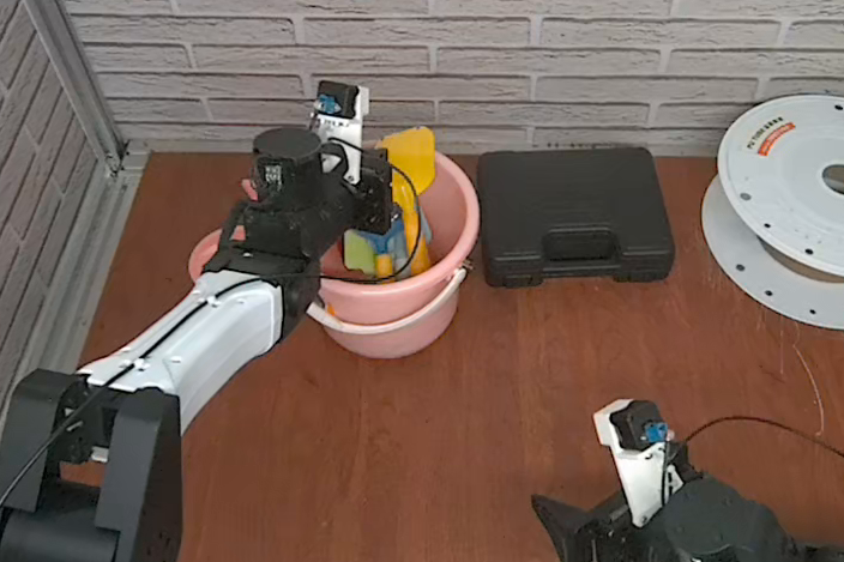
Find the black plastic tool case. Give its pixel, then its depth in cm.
(585, 210), 110.2 cm
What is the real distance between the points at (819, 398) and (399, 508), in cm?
48.7
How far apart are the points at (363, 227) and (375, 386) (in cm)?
23.9
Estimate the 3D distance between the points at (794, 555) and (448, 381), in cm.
47.7
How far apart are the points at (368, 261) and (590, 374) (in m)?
0.289
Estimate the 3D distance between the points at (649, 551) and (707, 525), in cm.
10.4
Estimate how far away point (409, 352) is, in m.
1.002
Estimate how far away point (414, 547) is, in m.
0.879
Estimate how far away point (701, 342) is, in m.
1.038
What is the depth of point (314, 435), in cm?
95.6
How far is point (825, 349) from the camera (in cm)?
103.4
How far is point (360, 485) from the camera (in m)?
0.917
